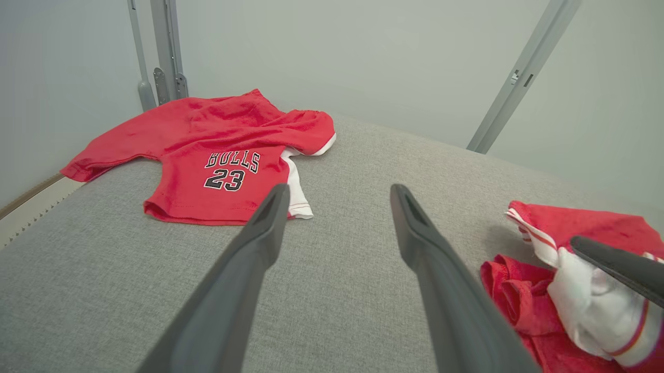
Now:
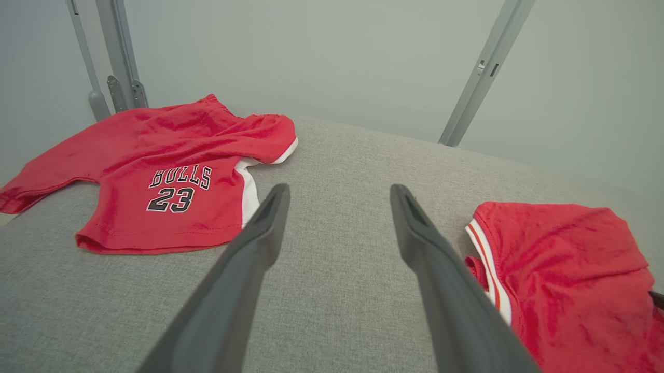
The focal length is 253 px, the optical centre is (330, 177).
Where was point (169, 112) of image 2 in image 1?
[220, 102]
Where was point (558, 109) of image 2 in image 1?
[594, 123]
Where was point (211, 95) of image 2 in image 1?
[256, 90]
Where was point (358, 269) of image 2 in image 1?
[392, 255]
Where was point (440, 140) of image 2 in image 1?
[468, 146]
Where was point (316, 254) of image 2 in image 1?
[353, 239]
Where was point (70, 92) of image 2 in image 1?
[122, 81]
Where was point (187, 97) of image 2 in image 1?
[225, 92]
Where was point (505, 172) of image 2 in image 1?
[535, 181]
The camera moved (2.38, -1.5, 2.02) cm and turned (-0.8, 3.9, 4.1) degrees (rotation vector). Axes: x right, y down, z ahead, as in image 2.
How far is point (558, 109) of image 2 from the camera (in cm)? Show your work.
Match in image 1: (594, 123)
Lens distortion: too large to triangulate
Depth by eye ≈ 72.7 cm
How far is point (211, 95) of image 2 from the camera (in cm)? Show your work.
Match in image 1: (256, 90)
Lens distortion: small
Without the rotation = (256, 90) rotated by (0.8, -3.9, -4.1) degrees = (230, 90)
Shift in x = 230 − 211 = 19 px
Pixels from centre = 230 − 330 = -100 px
Depth = (focal length × move right − pixels from centre × move ahead) / shift = (253 × 2.38 − (-100) × 2.02) / 19 = (602.14 − (-202)) / 19 = 804.14 / 19 = 42.3 cm
